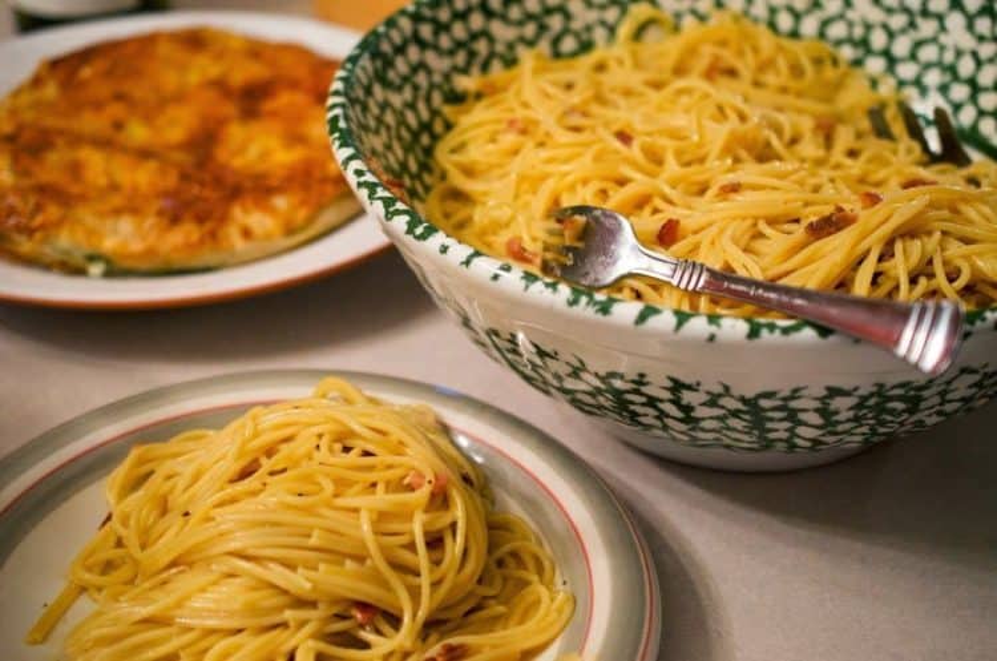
Query: Checking: how far is the silver fork at [826, 309] from my camera right now? No need to be exact.
Result: 24 in
Query: How much length does the silver fork at [826, 309] have? No need to be exact.
Result: 6 in
